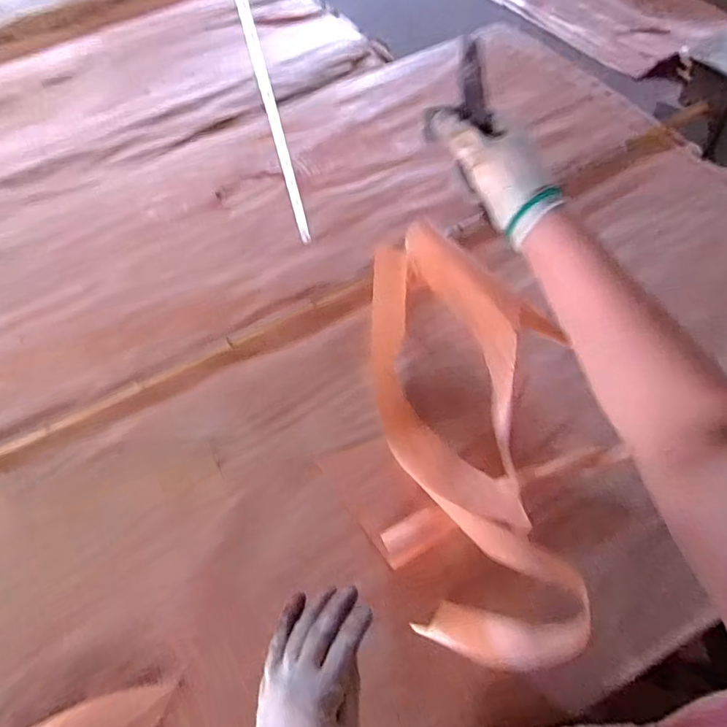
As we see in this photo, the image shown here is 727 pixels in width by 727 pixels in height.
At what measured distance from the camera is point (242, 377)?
0.83 meters

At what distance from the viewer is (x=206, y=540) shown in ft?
2.30

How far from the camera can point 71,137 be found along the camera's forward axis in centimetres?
196.2

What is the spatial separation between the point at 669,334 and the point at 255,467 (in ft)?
1.86

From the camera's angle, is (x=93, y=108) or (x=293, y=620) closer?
(x=293, y=620)

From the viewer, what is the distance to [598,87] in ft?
4.07

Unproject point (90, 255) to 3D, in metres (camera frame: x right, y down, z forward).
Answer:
(-0.550, -0.217, 1.007)

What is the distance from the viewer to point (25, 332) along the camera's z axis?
916 millimetres

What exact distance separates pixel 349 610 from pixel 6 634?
52.1 cm

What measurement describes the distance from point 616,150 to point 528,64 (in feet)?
1.33

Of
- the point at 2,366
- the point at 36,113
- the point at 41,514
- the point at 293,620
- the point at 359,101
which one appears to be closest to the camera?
the point at 293,620

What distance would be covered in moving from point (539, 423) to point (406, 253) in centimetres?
37.0

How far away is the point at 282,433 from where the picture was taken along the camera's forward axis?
76.8 cm

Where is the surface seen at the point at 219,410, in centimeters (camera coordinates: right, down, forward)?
(-23.0, 7.5, 79.7)

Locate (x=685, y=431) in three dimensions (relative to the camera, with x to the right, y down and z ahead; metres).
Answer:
(0.236, 0.050, 0.367)

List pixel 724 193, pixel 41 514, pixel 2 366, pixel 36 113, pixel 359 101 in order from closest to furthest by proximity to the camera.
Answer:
pixel 41 514 → pixel 2 366 → pixel 724 193 → pixel 359 101 → pixel 36 113

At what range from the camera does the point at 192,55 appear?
2.20 metres

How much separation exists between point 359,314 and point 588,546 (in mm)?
486

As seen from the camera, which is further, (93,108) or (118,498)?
(93,108)

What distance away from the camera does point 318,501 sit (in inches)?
28.05

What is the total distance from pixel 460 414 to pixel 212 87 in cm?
196.4

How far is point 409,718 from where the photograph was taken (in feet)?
1.91

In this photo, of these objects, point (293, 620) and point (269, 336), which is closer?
point (293, 620)
